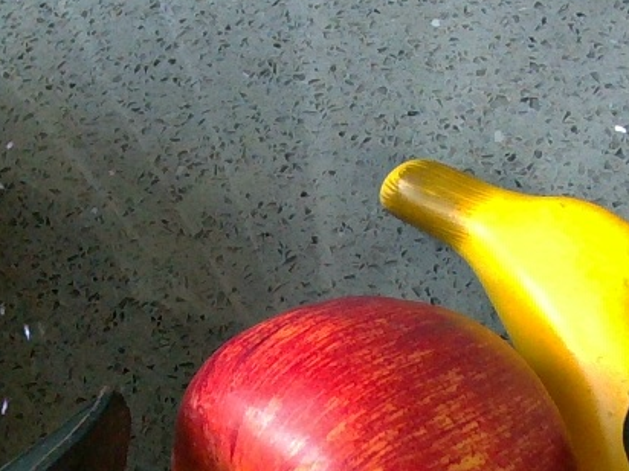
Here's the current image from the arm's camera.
- depth check: the banana at pixel x=591, y=323 vs point x=383, y=255, which is farther
- It's point x=383, y=255.
- How far from the camera would you say point x=547, y=290 is? In cm, please.
- Roughly 13.5 centimetres from the viewpoint.
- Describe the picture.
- A shiny red apple and a yellow banana, both looking artificial, lie on a speckled gray surface.
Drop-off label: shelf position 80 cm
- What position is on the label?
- 80 cm
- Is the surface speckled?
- Yes, the gray surface is covered in small specks.
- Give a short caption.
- Fruit on a speckled surface
